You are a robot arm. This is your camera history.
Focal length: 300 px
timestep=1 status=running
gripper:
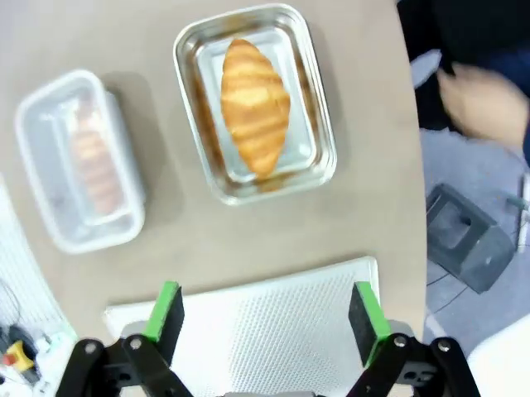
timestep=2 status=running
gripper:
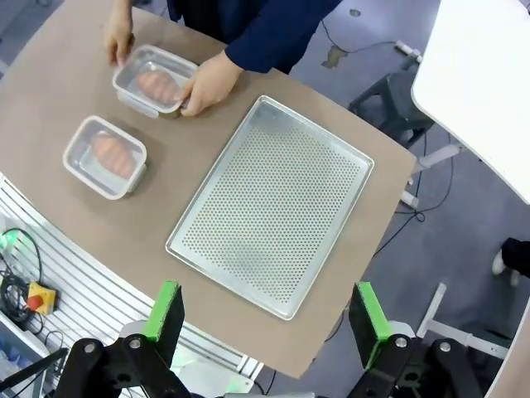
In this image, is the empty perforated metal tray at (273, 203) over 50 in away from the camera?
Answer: no
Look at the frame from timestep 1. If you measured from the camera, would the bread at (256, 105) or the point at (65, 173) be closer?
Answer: the bread at (256, 105)
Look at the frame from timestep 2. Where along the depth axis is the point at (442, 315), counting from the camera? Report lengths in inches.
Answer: 60.3 in
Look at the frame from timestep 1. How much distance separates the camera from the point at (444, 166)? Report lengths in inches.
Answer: 49.6 in
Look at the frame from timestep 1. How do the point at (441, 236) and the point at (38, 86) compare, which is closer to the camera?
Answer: the point at (38, 86)
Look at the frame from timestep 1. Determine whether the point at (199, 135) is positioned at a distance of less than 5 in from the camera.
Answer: no
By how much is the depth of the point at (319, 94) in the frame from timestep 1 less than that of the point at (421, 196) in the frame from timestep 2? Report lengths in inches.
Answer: 52.9 in
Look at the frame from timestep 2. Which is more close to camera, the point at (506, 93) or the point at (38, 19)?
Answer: the point at (506, 93)
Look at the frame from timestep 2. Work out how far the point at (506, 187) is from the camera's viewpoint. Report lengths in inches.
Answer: 65.7 in
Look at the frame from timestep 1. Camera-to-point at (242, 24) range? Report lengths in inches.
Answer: 10.4 in
